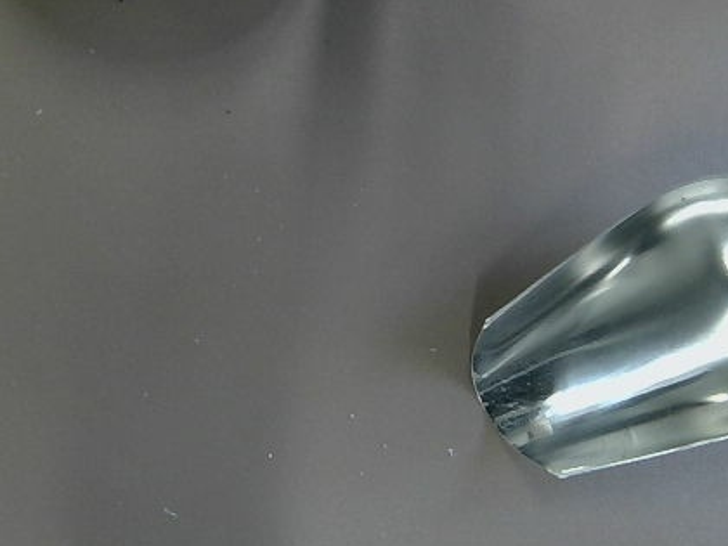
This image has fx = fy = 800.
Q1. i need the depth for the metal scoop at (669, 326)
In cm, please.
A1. roughly 31.1cm

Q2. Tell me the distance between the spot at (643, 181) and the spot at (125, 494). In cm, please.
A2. roughly 25.3cm

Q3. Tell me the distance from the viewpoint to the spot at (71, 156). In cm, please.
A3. roughly 33.6cm

